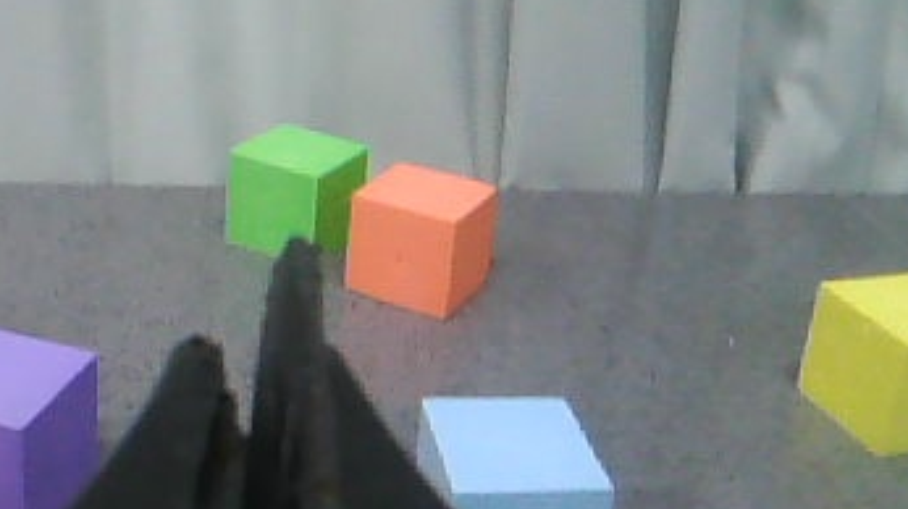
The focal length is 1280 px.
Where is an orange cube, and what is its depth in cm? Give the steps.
Pixel: (421, 224)
Endpoints: (352, 224), (491, 255)
Size in the image = √((491 - 352)² + (255 - 224)²) = 142 px
Real size ≈ 8.0 cm
Distance = focal length × real size / size in the image = 1280 × 8.0 / 142 = 72.1 cm
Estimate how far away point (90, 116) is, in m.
0.836
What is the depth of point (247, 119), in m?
0.842
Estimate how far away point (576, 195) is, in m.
0.854
